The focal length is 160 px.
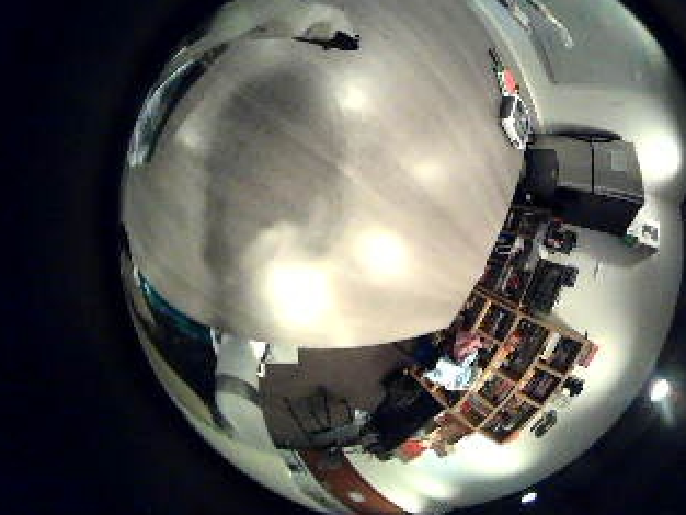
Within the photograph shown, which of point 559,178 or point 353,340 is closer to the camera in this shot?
point 353,340

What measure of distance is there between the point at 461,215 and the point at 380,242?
221mm

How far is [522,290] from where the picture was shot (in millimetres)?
1080

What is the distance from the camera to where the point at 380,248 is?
0.918ft

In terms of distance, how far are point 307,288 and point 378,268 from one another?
121 millimetres

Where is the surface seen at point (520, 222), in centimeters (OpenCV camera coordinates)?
(197.9, -32.4, 110.1)

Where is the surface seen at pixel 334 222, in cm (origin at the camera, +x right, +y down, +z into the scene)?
(-1.4, -5.0, 24.5)

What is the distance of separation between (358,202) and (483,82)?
0.51 m

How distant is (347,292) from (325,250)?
8.5 centimetres

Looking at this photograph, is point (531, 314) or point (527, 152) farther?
point (531, 314)

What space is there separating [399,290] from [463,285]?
0.25 meters

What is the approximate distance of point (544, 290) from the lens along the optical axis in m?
0.85

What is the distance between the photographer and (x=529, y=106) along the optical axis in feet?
1.35

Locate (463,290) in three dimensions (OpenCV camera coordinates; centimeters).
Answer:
(35.2, 11.9, 41.2)

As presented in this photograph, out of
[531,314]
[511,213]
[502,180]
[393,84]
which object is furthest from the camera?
[511,213]

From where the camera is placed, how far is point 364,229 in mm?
260

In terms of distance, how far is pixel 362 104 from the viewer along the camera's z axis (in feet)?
0.60

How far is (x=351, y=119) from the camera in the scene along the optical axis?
0.625ft

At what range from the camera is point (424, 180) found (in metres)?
0.25

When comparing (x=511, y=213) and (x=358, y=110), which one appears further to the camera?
(x=511, y=213)

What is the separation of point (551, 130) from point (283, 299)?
8.212ft

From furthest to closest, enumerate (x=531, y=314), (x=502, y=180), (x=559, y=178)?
(x=531, y=314) > (x=559, y=178) > (x=502, y=180)

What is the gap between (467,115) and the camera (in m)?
0.21
